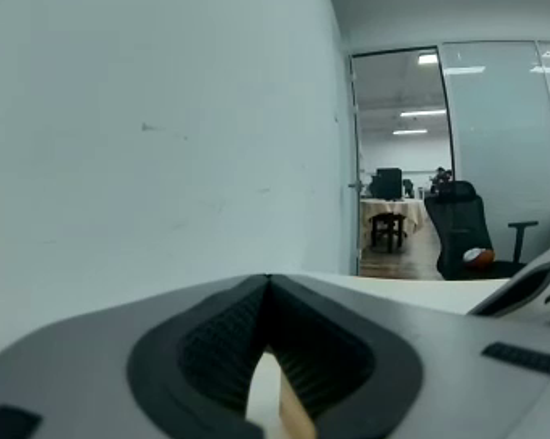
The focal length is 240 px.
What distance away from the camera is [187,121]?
0.844 ft

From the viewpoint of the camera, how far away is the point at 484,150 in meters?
1.650

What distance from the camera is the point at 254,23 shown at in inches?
14.73

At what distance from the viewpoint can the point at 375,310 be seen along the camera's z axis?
0.084m

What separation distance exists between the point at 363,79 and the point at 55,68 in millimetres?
2640

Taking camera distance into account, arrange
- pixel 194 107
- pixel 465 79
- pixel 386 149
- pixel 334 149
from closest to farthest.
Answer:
1. pixel 194 107
2. pixel 334 149
3. pixel 465 79
4. pixel 386 149

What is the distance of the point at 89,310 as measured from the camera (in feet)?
0.569

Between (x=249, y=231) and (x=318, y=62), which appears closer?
(x=249, y=231)

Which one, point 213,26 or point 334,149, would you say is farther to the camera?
point 334,149

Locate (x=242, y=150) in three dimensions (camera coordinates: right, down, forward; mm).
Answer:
(-52, -109, 376)

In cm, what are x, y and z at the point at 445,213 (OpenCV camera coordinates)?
(112.1, 1.1, 144.8)

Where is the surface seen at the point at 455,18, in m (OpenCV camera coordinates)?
(1.655, -1.642, 1.384)

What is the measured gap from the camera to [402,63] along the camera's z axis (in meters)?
1.849

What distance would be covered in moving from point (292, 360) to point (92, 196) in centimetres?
18.3

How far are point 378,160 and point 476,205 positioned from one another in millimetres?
1527

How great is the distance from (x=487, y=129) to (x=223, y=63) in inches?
91.63

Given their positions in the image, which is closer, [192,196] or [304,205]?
[192,196]

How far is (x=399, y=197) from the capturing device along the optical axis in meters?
2.767

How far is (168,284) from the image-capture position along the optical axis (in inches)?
10.07

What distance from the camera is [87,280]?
0.562ft

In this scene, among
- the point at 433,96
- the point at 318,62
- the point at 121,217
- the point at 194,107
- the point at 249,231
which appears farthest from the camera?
the point at 433,96

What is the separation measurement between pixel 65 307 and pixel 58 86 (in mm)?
169

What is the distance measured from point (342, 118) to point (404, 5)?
54.36 inches
